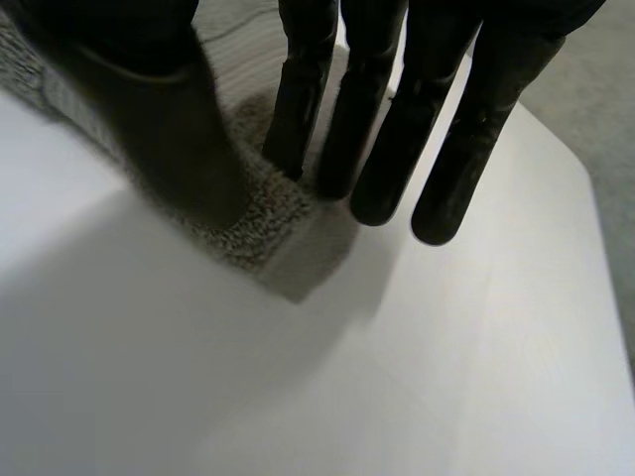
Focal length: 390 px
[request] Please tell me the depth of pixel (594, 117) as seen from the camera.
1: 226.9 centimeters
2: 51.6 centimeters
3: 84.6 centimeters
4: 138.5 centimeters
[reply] 2
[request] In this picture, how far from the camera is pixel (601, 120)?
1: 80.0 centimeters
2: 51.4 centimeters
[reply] 2
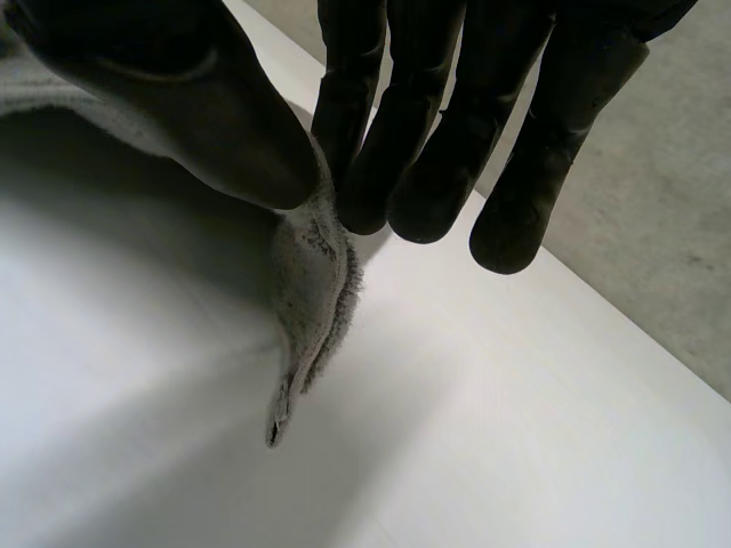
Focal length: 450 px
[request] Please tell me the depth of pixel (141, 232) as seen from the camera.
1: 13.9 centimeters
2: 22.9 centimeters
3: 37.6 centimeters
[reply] 2
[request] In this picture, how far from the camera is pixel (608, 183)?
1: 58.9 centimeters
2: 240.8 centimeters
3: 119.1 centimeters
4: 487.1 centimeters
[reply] 1
